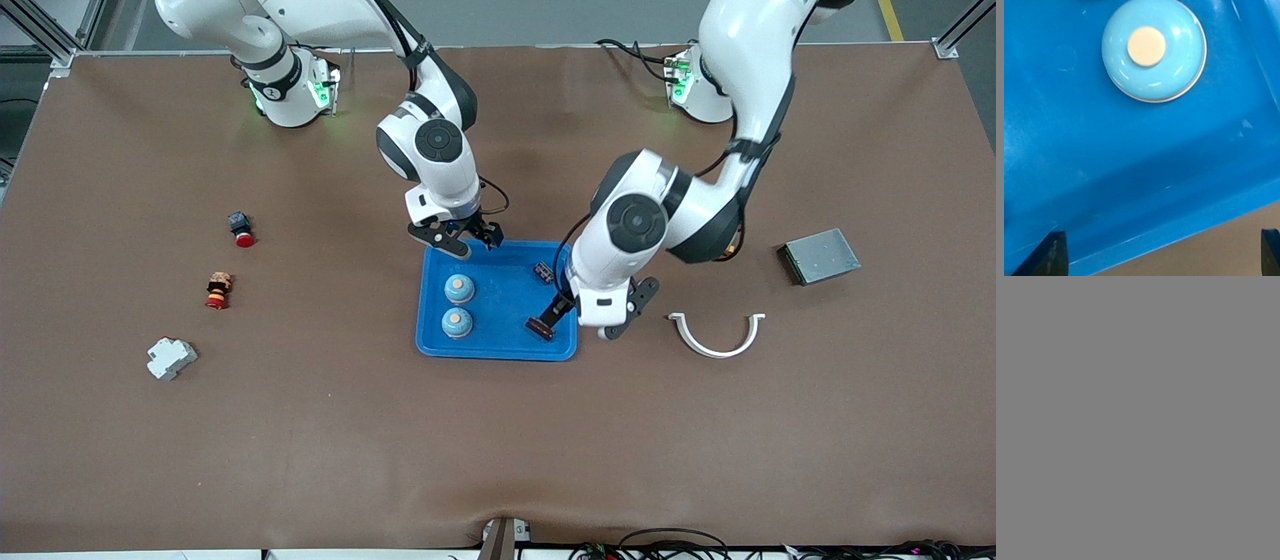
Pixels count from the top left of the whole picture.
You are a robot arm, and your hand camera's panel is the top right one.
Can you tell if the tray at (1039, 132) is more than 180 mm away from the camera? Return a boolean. true
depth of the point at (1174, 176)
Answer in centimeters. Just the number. 22.6
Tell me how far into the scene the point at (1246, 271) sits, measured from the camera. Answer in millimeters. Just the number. 235
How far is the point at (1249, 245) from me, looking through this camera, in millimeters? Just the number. 230
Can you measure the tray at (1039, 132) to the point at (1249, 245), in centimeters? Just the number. 16.7
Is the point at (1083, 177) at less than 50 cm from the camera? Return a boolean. true
